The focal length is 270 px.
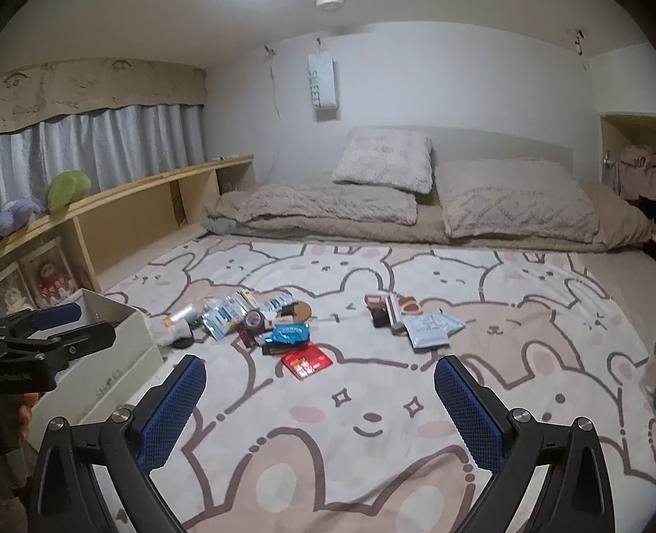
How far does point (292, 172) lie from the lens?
4.468ft

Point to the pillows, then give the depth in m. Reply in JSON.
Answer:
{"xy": [515, 206], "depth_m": 0.751}

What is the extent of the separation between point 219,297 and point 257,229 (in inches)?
17.03

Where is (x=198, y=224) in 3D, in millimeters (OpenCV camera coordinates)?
(-621, -209, 1188)

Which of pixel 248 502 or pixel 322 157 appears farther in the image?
pixel 322 157

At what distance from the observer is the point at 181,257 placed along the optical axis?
84.9cm

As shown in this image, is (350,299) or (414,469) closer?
(414,469)

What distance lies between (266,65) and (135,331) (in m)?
1.400

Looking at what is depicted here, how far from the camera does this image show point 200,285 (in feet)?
2.281

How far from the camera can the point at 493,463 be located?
0.053m

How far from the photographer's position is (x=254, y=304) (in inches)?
22.28

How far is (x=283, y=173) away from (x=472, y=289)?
3.726ft

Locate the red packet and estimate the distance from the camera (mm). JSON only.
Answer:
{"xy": [306, 360], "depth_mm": 415}

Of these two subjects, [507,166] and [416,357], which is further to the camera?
[507,166]

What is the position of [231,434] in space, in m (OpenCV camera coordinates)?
(-0.126, 0.219, 0.289)

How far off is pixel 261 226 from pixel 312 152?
1.804 ft

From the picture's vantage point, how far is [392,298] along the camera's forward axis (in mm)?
496

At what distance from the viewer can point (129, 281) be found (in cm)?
67.6

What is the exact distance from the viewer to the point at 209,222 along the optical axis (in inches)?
42.32

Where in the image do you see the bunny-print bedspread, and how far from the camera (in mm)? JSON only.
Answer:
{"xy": [362, 460], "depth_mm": 247}
